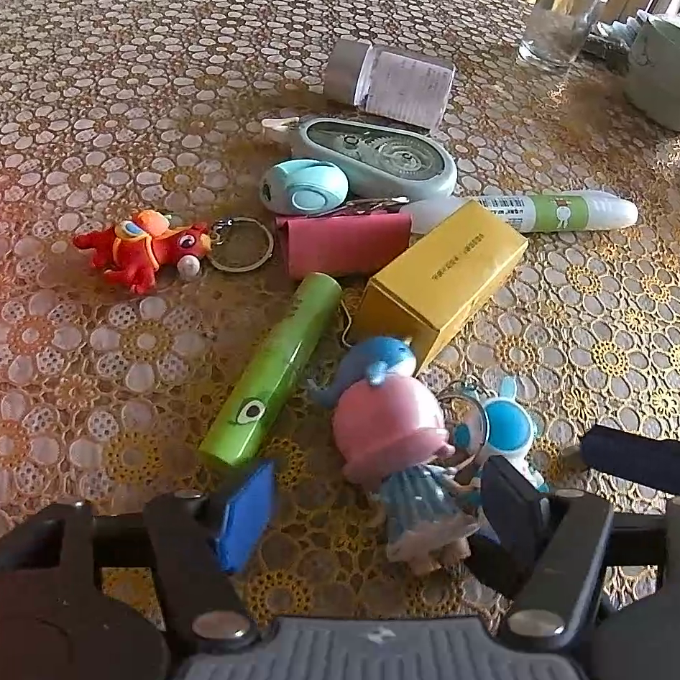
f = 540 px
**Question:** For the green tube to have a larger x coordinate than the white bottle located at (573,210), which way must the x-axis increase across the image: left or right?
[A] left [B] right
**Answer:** [A]

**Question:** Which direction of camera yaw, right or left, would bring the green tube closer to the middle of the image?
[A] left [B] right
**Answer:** [A]

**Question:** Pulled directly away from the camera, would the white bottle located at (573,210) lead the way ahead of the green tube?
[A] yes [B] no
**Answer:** [A]

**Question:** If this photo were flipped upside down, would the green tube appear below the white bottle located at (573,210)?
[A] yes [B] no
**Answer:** [B]

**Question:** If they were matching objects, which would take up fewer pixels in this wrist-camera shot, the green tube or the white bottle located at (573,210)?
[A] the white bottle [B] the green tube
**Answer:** [A]

